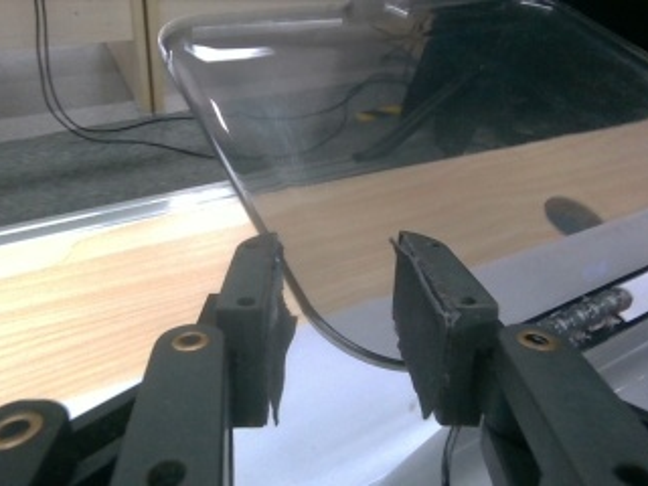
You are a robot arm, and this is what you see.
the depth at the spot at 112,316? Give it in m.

0.204 m.

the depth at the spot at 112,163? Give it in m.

1.163 m.

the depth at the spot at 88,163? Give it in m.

1.143 m.

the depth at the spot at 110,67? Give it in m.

1.414 m.

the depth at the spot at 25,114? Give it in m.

1.205 m.

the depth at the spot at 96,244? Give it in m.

0.229 m.

